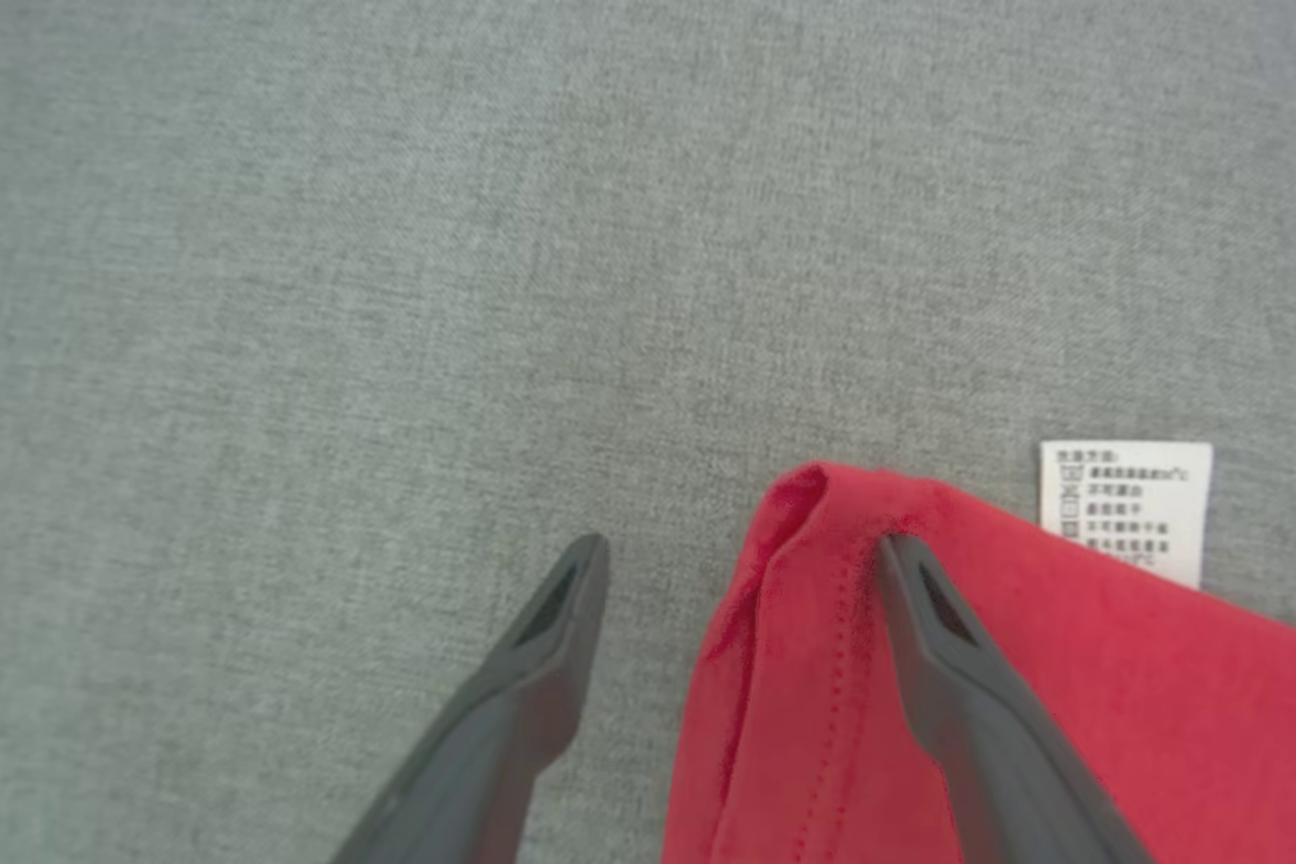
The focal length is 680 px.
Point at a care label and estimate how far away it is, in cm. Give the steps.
Position in the image: (1125, 510)
Edges: (1039, 501), (1205, 516)
Span in the image = sqrt((1205 - 1039)^2 + (516 - 501)^2) = 167 px
Actual span ≈ 2.6 cm
Depth = focal length * actual span / span in the image = 680 * 2.6 / 167 = 10.6 cm
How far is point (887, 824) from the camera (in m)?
0.10
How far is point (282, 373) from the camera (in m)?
0.11
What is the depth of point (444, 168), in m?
0.11
